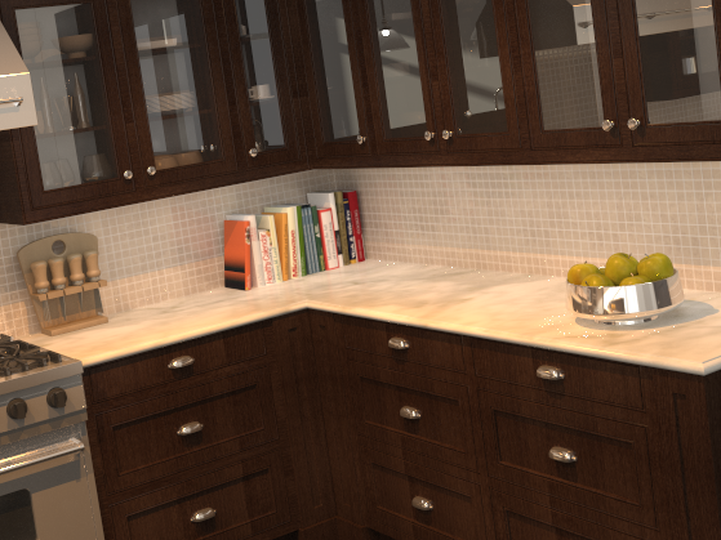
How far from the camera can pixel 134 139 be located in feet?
13.2

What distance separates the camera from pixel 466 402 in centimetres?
352

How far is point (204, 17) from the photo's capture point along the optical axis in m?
4.15

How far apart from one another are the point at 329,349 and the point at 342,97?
94cm

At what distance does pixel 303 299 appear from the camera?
4130mm

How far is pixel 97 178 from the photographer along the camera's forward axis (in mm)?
3953

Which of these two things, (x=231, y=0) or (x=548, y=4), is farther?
(x=231, y=0)

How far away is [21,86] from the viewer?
11.4 ft

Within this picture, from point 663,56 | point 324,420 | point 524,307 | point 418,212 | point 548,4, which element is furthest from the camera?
point 418,212

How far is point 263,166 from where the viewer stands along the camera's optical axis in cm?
435

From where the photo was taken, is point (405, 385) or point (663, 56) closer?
point (663, 56)

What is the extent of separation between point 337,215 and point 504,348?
1552 millimetres

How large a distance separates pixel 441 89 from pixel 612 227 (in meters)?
0.70

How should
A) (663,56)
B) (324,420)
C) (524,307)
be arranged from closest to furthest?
(663,56) → (524,307) → (324,420)

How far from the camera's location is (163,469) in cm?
384

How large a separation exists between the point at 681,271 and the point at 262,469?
1581 millimetres

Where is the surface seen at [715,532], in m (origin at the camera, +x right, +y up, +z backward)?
(0.84, -0.62, -2.85)

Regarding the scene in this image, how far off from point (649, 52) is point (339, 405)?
1.69 meters

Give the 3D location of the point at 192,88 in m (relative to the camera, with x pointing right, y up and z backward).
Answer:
(-0.62, 0.67, -4.15)

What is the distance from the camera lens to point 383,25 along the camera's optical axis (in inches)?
155

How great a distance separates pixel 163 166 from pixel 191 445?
1.00 m

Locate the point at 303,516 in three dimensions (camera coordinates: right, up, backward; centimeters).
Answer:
(-21, -89, -417)

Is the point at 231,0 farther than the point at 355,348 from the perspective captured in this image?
Yes
